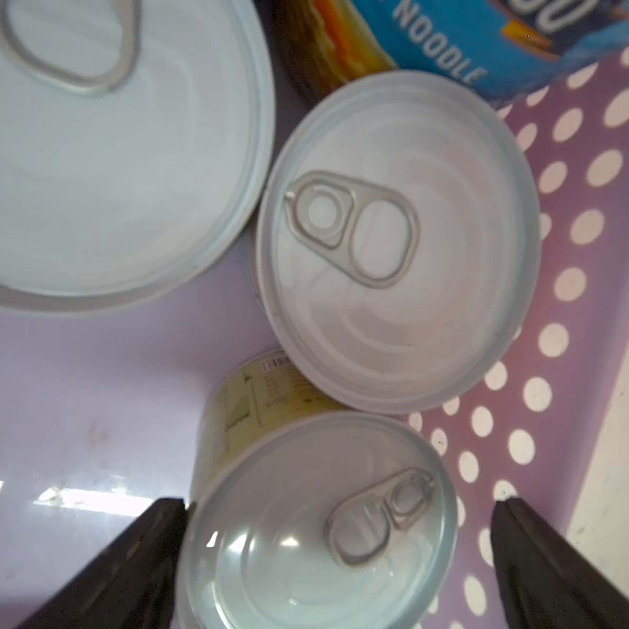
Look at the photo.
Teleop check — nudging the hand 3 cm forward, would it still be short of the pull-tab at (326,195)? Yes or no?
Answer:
No.
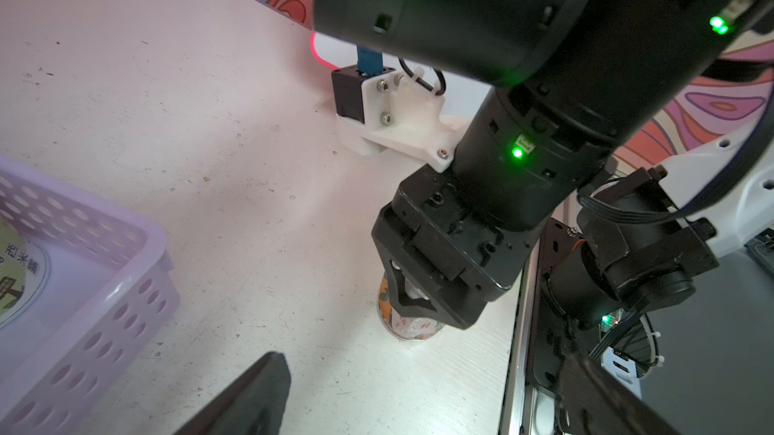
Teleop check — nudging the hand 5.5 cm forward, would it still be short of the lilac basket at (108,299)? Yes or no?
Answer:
No.
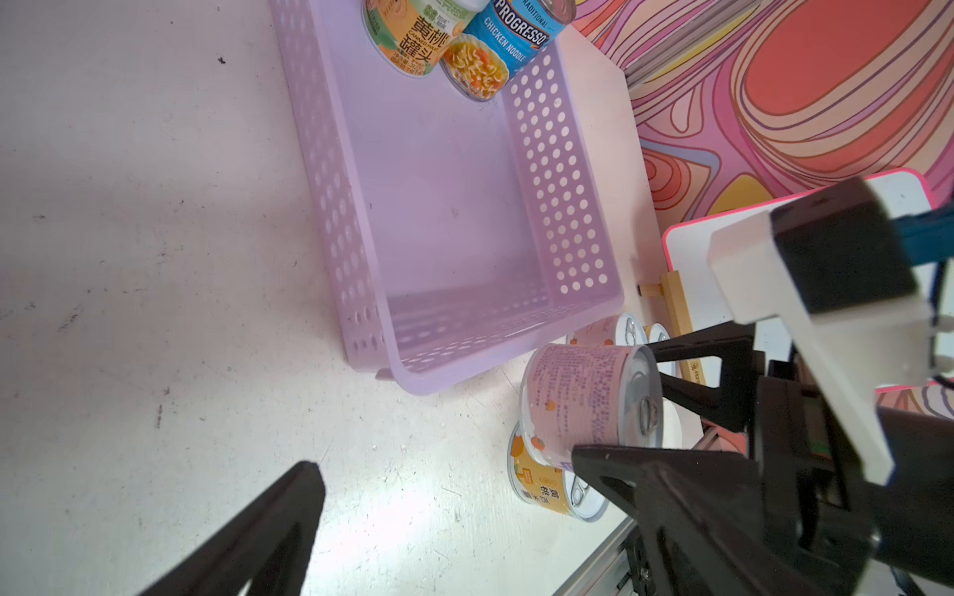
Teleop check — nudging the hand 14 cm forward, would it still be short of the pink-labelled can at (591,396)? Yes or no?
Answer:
No.
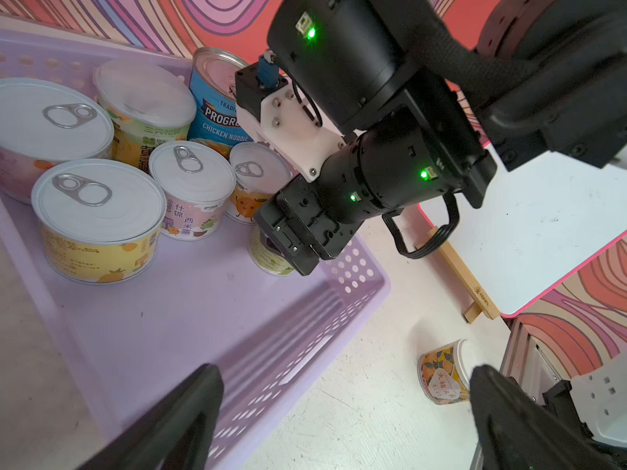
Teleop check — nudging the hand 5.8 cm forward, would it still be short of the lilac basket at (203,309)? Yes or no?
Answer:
Yes.
